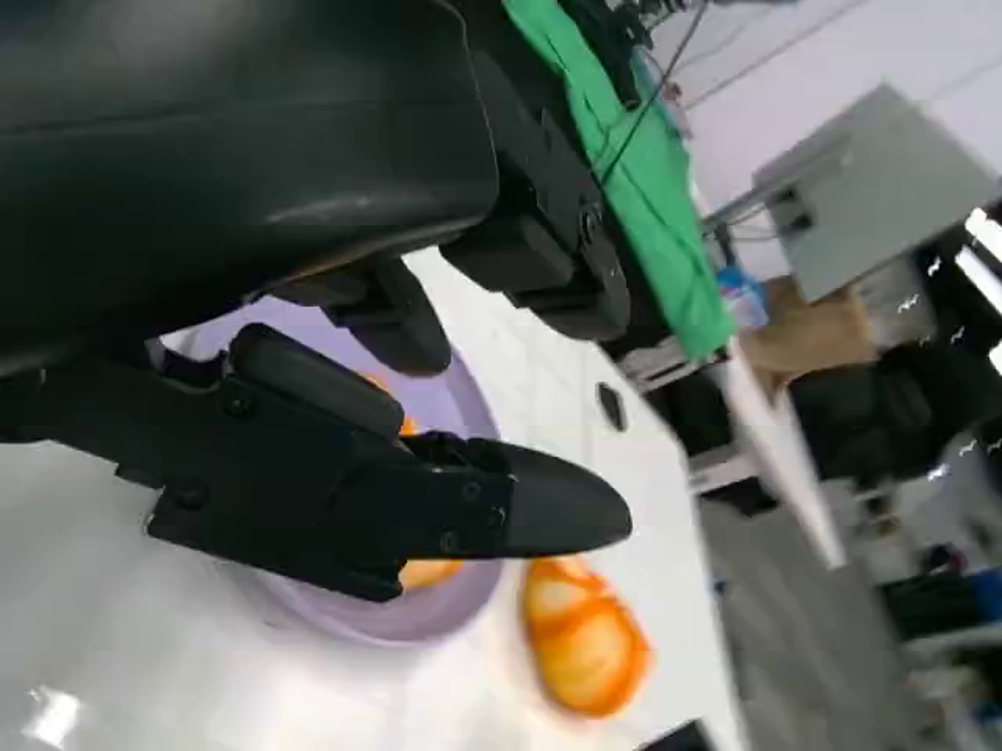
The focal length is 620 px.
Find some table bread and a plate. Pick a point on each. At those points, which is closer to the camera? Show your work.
Table bread: pixel (583, 642), depth ≈ 34.6 cm
Plate: pixel (384, 618), depth ≈ 26.6 cm
Depths: 26.6 < 34.6
Closer: plate
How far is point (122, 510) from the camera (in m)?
0.21
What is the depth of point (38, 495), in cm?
18.9
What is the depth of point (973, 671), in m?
4.34
